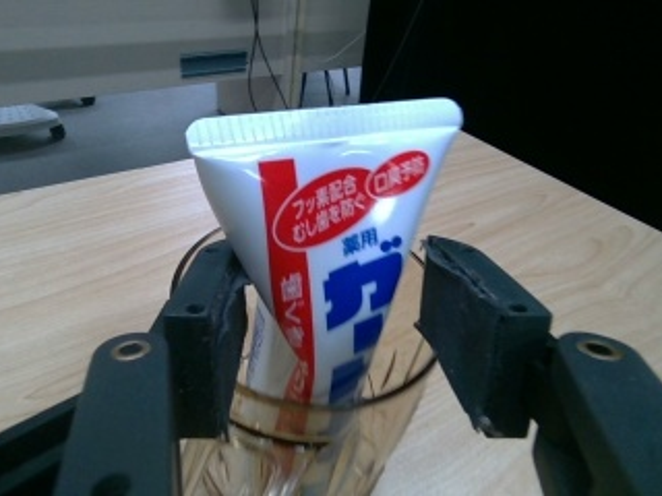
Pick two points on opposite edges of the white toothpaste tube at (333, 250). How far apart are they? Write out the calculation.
Physical span ≈ 5.6 cm
Edges: (322, 110), (346, 402)
Span in the image = √((346 − 322)² + (402 − 110)²) = 293 px
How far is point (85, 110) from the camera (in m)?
1.992
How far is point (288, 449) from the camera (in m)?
0.103
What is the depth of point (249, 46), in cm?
139.9
